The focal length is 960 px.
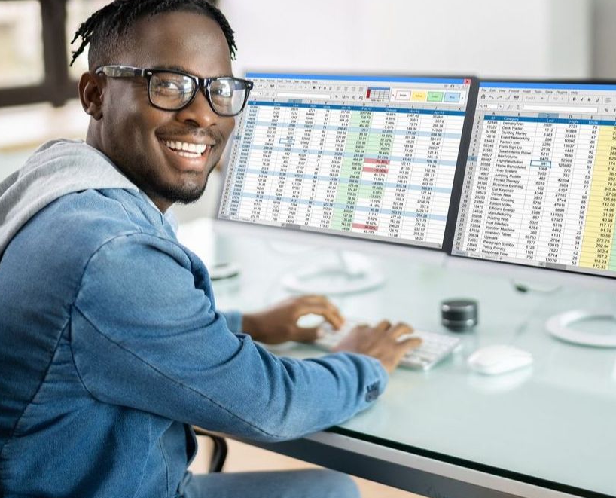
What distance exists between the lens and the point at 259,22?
453 cm

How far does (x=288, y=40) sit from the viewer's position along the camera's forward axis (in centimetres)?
448

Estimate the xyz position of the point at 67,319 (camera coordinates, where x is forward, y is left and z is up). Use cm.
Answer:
(113, 28, -8)

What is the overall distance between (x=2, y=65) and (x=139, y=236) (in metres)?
2.81

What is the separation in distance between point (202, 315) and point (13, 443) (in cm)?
28

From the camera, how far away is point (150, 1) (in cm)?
134

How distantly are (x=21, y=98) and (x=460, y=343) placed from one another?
8.56 ft

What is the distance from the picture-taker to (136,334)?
114cm

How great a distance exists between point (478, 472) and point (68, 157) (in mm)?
685

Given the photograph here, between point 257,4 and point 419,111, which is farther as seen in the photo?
point 257,4

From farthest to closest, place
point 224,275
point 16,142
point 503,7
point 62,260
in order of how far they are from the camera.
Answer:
point 503,7 > point 16,142 > point 224,275 > point 62,260

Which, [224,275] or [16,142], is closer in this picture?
[224,275]

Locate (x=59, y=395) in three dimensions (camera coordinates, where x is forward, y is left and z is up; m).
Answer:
(1.17, 0.30, -0.18)

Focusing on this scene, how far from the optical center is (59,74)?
3851 millimetres

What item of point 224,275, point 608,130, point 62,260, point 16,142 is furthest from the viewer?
point 16,142

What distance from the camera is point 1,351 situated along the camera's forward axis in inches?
46.1

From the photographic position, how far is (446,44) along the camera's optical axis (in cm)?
396

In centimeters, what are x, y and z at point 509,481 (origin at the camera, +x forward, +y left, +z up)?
(121, -25, -29)

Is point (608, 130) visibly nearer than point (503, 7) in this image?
Yes

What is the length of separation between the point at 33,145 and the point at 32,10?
2.43ft

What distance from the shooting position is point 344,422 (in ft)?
4.53

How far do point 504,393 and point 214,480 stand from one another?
0.51 meters

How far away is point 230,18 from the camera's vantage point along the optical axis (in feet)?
15.1
